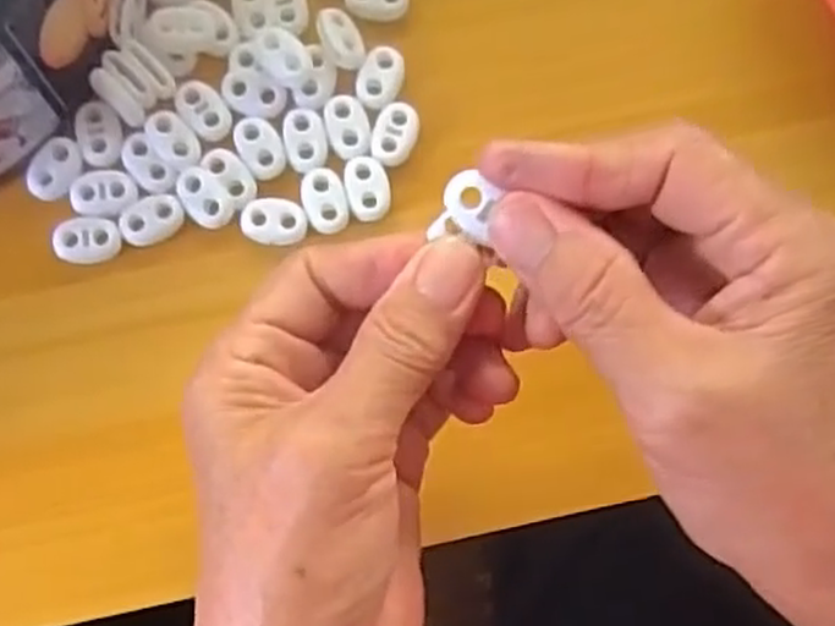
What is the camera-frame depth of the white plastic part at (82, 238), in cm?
31.8
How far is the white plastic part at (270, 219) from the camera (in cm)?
32.2
